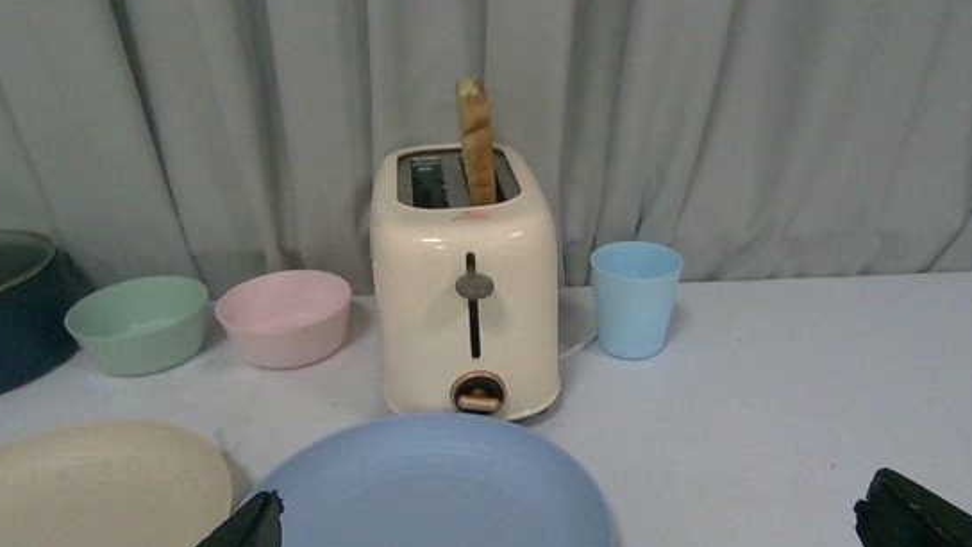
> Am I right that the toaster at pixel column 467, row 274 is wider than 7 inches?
no
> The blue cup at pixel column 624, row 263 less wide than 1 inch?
no
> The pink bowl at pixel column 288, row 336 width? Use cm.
Around 11.5 centimetres across.
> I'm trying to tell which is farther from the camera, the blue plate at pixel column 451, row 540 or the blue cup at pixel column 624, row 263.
Probably the blue cup.
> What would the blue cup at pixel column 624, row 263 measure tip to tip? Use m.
It comes to about 0.105 metres.
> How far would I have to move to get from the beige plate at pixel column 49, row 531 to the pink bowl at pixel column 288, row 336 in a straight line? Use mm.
It comes to 221 millimetres.
